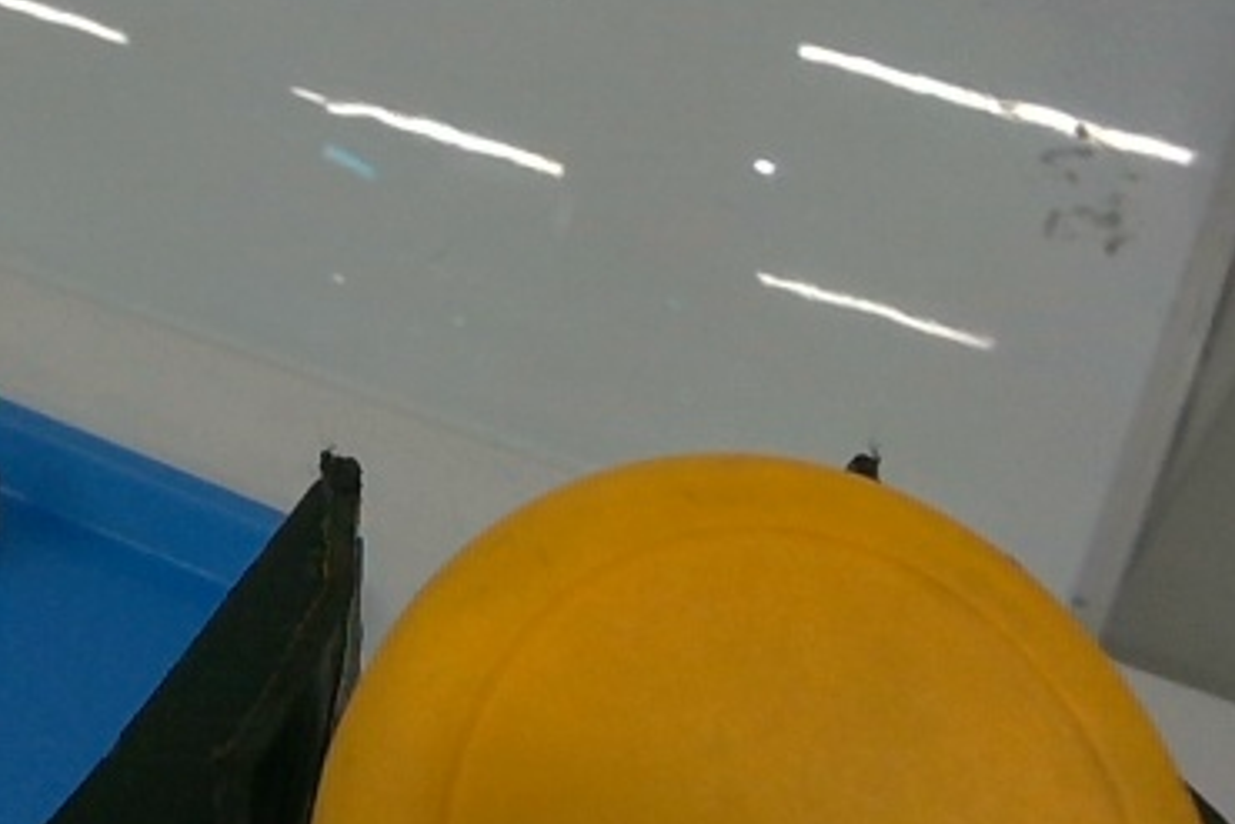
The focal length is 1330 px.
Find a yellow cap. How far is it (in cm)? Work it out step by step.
Location: (725, 725)
Opposite edges: (342, 725), (1149, 725)
Span in pixels = 1149 - 342 = 807 px
True span ≈ 4.0 cm
Distance = focal length × true span / span in pixels = 1330 × 4.0 / 807 = 6.6 cm
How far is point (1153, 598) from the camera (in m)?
0.653
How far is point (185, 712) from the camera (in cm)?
7.1
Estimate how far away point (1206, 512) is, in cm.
64.6
